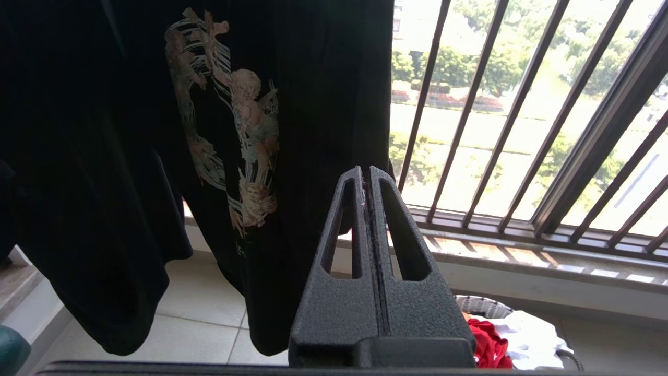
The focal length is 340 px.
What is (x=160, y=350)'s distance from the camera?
113.3 cm

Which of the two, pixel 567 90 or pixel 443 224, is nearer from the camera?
pixel 567 90

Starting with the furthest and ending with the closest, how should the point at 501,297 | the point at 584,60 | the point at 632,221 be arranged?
1. the point at 501,297
2. the point at 632,221
3. the point at 584,60

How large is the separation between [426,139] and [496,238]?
0.46 metres

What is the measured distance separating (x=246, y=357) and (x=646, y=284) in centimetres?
135.6

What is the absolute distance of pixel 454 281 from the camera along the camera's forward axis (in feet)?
4.08

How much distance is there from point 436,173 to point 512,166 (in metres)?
0.23

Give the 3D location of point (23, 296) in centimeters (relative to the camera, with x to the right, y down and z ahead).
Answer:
(-92.3, 31.5, 101.0)

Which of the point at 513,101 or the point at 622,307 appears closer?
the point at 513,101

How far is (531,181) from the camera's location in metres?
1.04

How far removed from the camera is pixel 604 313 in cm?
125.5

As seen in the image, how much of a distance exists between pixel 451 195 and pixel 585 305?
0.67m

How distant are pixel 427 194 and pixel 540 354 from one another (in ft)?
1.83

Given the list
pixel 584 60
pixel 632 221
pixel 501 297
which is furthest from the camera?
pixel 501 297

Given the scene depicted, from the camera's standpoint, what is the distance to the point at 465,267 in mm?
1188

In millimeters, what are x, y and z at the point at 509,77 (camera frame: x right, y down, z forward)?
(453, -294, 864)

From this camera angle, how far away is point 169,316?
47.82 inches

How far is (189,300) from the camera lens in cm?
126.2

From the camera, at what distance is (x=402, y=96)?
0.94m

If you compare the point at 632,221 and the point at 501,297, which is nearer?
the point at 632,221

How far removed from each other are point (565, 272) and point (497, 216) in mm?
278

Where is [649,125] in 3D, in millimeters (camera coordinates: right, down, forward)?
(865, -181, 912)

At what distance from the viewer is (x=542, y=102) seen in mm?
900
